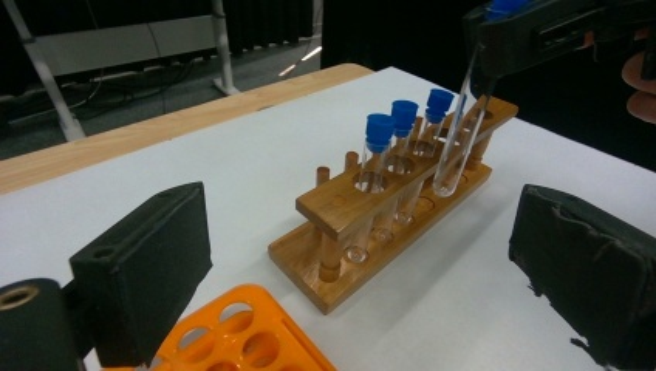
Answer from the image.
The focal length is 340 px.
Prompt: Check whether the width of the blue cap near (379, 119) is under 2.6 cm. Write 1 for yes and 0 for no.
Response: 1

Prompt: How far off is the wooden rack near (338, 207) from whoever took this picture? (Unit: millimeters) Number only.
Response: 191

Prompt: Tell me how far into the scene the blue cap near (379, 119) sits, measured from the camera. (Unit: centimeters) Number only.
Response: 19.4

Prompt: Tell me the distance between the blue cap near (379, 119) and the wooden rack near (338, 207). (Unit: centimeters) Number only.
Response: 5.6

